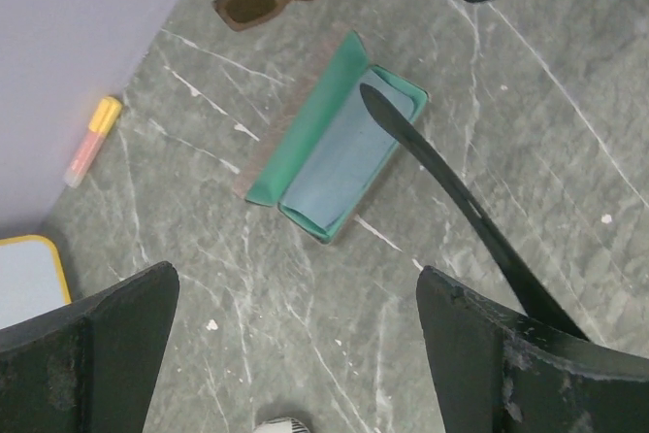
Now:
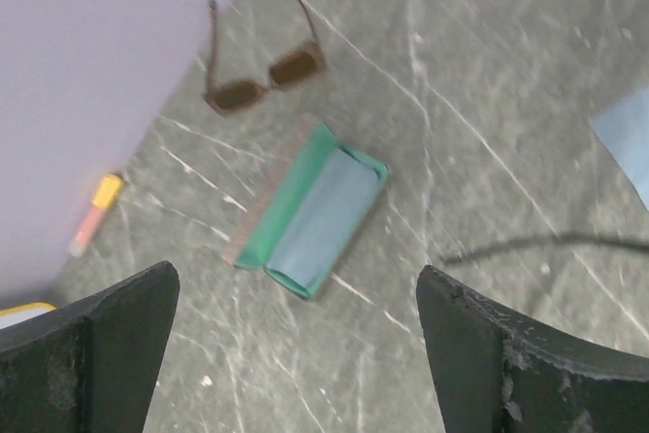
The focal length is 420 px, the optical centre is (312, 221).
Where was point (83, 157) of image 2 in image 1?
[77, 74]
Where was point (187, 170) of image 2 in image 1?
[194, 93]
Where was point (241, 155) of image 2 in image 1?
[255, 78]
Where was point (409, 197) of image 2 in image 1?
[450, 130]
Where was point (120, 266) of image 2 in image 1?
[120, 199]
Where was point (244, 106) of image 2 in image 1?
[261, 19]
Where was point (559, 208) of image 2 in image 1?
[631, 148]
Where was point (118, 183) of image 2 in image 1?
[117, 106]
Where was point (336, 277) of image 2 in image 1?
[359, 219]
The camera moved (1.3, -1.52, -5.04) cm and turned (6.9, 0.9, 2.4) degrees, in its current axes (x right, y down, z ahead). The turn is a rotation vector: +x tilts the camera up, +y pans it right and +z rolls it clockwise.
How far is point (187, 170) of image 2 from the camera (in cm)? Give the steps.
Same point in image 1: (194, 93)
Lens distortion: small
Corrected for the turn = (194, 93) rotated by (-6.9, -0.9, -2.4) degrees = (186, 151)
Disparity in y = 151 - 170 = -19 px
Pixels from centre = 151 - 221 = -70 px
Depth = (focal length * move down - pixels from centre * move ahead) / disparity = (420 * (-1.52) - (-70) * (-5.04)) / (-19) = (-638.4 - 352.8) / (-19) = -991.2 / (-19) = 52.2 cm
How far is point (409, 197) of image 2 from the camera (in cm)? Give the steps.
Same point in image 1: (450, 130)
Lens distortion: small
Corrected for the turn = (450, 130) rotated by (-6.9, -0.9, -2.4) degrees = (437, 177)
Disparity in x = 437 - 409 = 28 px
Pixels from centre = 437 - 312 = 125 px
Depth = (focal length * move right - pixels from centre * move ahead) / disparity = (420 * 1.3 - 125 * (-5.04)) / 28 = (546 - (-630)) / 28 = 1176 / 28 = 42.0 cm
